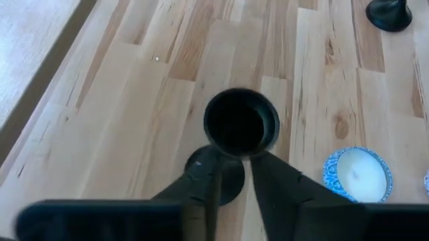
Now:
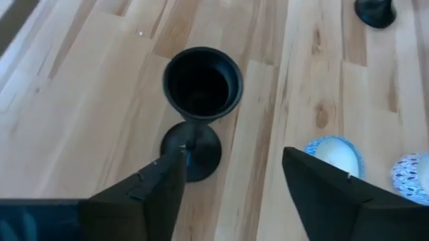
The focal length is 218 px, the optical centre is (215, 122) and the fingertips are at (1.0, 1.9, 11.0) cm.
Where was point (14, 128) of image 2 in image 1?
[48, 154]
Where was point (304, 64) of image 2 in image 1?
[318, 75]
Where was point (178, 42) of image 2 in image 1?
[192, 64]
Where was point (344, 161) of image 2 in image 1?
[370, 172]
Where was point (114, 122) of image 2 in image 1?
[136, 144]
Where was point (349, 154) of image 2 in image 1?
[374, 165]
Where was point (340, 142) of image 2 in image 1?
[363, 153]
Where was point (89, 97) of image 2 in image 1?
[112, 122]
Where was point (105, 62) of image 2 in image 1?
[125, 88]
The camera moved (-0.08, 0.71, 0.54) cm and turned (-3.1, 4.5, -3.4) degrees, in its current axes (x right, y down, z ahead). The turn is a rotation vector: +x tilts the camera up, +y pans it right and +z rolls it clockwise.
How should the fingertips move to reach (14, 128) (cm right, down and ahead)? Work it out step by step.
Match in image 1: (48, 154)
Lens distortion: small
With the camera's turn undone = (48, 154) rotated by (3.1, -4.5, 3.4) degrees = (19, 133)
Shift in x = 19 - 14 = 5 px, too small to triangulate
Estimated depth: about 23.0 cm
Right of the camera: about -21.6 cm
Down from the camera: about 0.6 cm
From the fingertips = (right, down, depth) - fingertips = (-21.6, 0.6, 23.0) - (1.0, 1.9, 11.0) = (-22.6, -1.3, 12.0) cm
Between the fingers? no
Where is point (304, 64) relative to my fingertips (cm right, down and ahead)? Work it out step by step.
Match in image 1: (318, 75)
Lens distortion: small
With the camera's turn undone = (318, 75) rotated by (3.1, -4.5, 3.4) degrees = (302, 70)
Shift in y = 70 - 64 = 6 px, too small to triangulate
Estimated depth: about 30.8 cm
Right of the camera: about 12.7 cm
Down from the camera: about -8.3 cm
From the fingertips = (right, down, depth) - fingertips = (12.7, -8.3, 30.8) - (1.0, 1.9, 11.0) = (11.7, -10.2, 19.8) cm
Between the fingers? no
